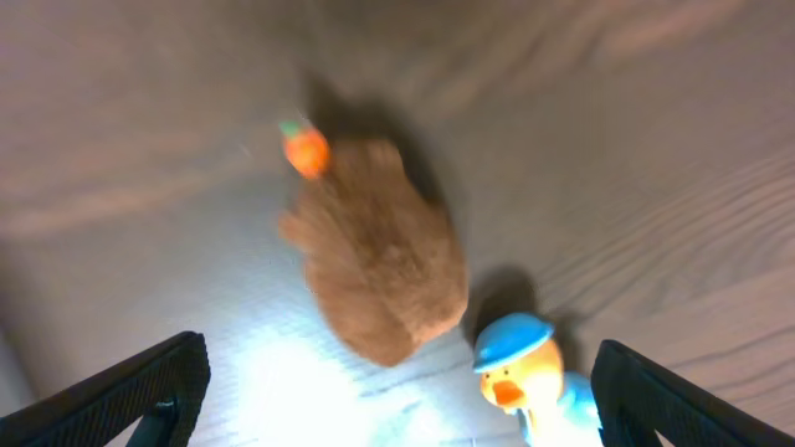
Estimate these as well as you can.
how far r the fingers from the brown plush toy
Roughly is fine. Write numbers in words.
Answer: Nine centimetres.
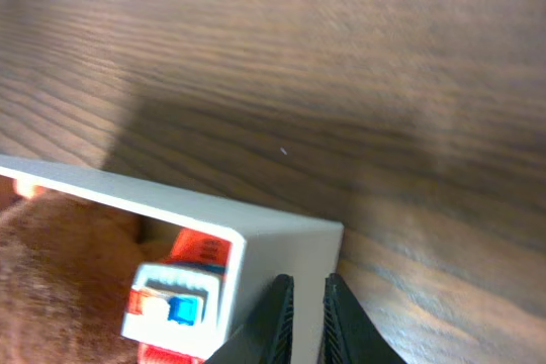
how far r the fingers from the brown plush toy
Roughly is fine. Write numbers in words.
Answer: Twelve centimetres.
